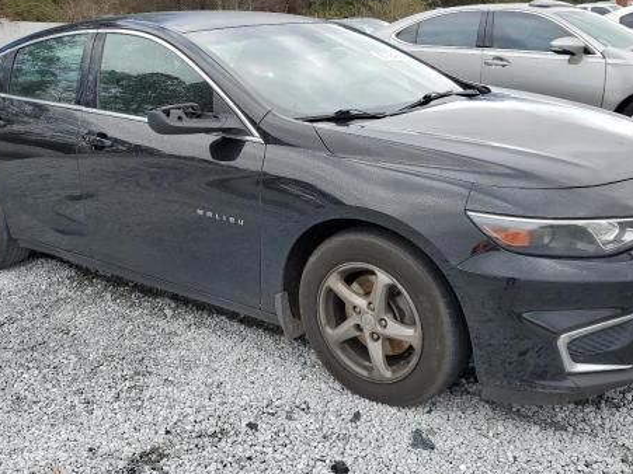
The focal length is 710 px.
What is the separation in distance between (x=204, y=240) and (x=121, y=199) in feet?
1.85

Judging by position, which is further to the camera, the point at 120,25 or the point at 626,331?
the point at 120,25

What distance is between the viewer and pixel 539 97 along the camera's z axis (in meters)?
3.52

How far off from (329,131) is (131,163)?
1071 millimetres

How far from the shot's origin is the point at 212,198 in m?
3.05

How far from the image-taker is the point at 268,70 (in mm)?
3185

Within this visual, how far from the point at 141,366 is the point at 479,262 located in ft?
5.41

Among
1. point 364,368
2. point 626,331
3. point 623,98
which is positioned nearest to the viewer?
point 626,331

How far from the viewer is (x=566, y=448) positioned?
98.0 inches

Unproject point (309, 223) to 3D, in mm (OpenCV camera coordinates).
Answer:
(-27, -52, 2734)

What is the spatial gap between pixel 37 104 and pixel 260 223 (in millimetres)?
1751

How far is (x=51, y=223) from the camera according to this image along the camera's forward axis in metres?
3.90

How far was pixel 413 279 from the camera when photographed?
2.49 meters

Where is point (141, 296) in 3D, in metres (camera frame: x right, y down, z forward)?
(-0.97, 0.33, 3.97)

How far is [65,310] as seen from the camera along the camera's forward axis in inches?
151

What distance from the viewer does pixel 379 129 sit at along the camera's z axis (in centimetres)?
278

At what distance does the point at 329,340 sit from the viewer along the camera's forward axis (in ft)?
9.32

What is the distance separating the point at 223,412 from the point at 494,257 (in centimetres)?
123

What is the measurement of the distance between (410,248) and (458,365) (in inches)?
17.6

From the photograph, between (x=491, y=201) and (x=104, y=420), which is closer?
(x=491, y=201)

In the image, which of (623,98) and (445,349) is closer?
(445,349)

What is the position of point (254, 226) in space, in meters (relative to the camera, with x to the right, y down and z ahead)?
(-0.25, -0.04, 2.93)

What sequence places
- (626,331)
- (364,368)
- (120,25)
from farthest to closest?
(120,25), (364,368), (626,331)
